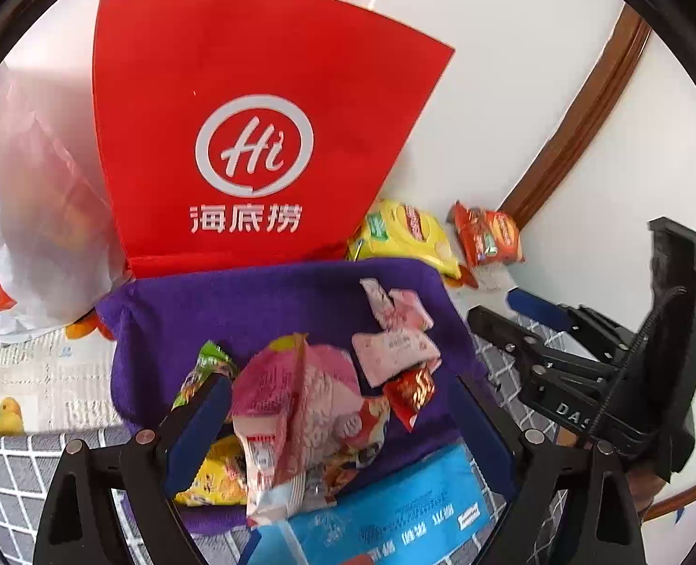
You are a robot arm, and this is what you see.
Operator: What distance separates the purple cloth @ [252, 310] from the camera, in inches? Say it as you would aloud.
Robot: Ten inches
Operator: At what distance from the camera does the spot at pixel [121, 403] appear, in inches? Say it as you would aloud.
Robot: Six inches
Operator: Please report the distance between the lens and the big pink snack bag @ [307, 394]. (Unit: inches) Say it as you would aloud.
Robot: Five inches
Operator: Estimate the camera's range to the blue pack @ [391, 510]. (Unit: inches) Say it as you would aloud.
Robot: Six inches
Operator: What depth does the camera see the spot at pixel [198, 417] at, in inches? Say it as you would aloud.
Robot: Three inches
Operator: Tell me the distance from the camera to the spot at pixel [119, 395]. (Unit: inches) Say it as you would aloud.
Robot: Six inches
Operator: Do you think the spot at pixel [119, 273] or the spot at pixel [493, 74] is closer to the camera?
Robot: The spot at pixel [119, 273]
